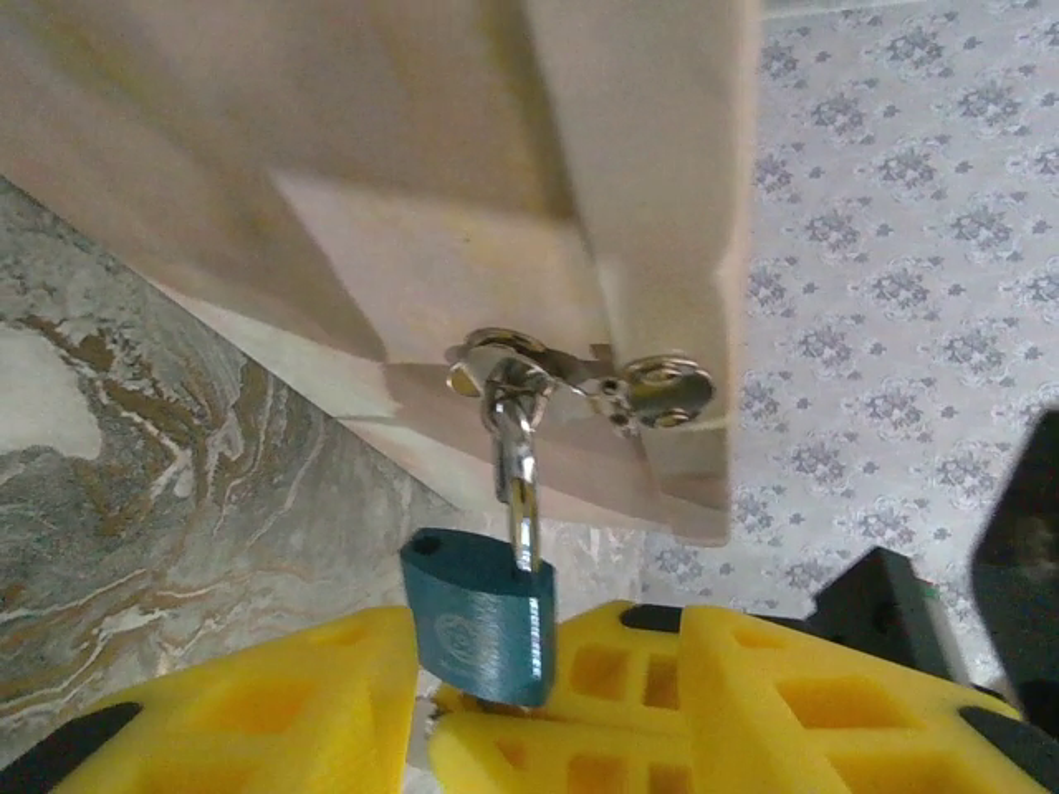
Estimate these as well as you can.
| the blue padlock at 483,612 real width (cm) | 1.9 |
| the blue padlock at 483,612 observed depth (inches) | 3.2 |
